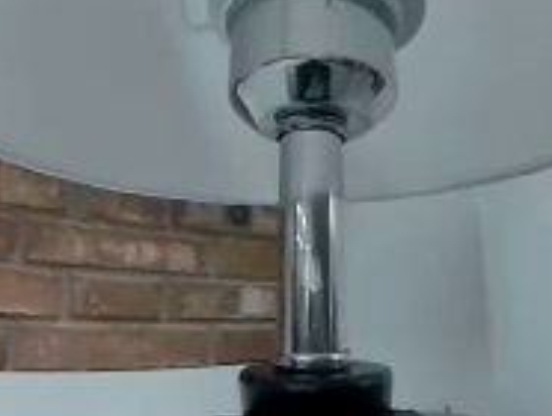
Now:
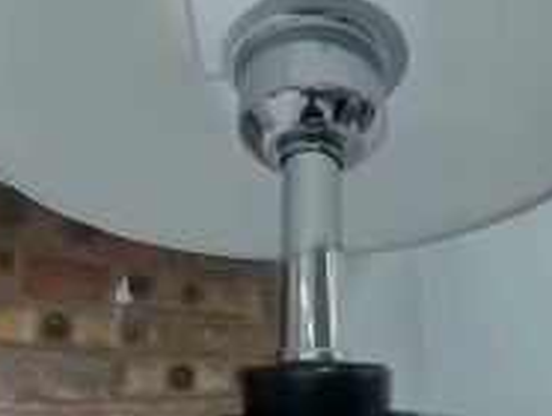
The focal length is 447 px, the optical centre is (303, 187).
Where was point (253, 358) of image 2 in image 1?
hidden
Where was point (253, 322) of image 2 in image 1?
hidden
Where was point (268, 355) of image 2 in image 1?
hidden
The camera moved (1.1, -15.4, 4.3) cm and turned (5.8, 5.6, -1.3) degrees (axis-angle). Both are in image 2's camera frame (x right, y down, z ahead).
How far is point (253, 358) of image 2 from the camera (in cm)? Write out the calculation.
Match in image 1: hidden, so can't triangulate
Depth by eye: about 64.3 cm
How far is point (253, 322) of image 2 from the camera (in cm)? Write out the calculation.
Match in image 1: hidden, so can't triangulate
Depth by eye: about 66.3 cm
